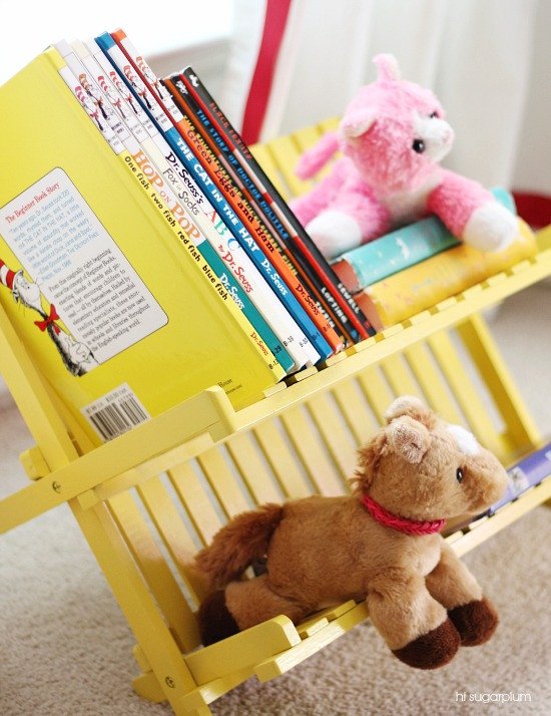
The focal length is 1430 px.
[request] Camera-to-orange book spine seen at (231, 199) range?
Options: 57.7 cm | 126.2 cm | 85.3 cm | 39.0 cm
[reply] 85.3 cm
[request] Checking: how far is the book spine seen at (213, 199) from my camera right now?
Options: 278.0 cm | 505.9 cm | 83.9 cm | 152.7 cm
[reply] 83.9 cm
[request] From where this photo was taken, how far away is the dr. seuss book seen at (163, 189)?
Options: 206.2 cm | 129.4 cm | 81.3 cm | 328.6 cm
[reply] 81.3 cm
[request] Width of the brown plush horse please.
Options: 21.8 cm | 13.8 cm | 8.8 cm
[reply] 13.8 cm
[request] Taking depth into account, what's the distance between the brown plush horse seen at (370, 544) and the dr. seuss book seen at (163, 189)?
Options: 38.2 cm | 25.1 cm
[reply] 25.1 cm
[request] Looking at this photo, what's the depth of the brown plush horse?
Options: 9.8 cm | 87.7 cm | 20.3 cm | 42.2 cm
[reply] 87.7 cm
